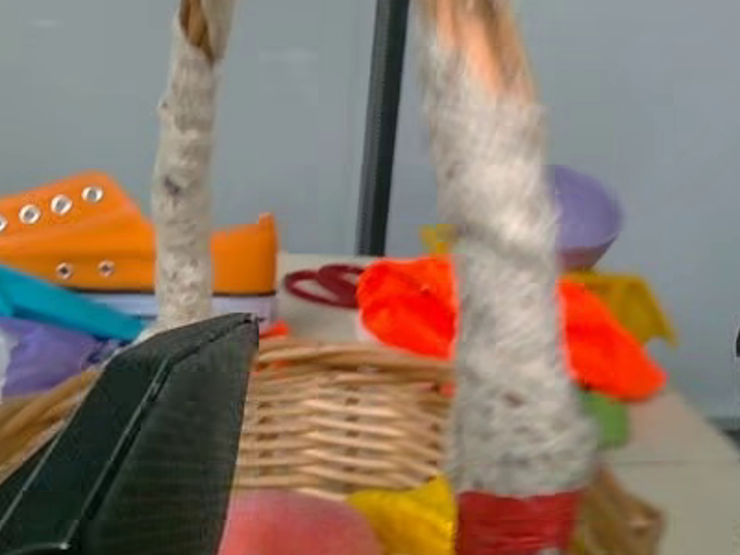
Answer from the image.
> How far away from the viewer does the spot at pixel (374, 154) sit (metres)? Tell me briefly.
From where the picture was taken, the spot at pixel (374, 154) is about 0.837 metres away.
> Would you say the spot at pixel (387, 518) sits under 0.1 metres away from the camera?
Nope
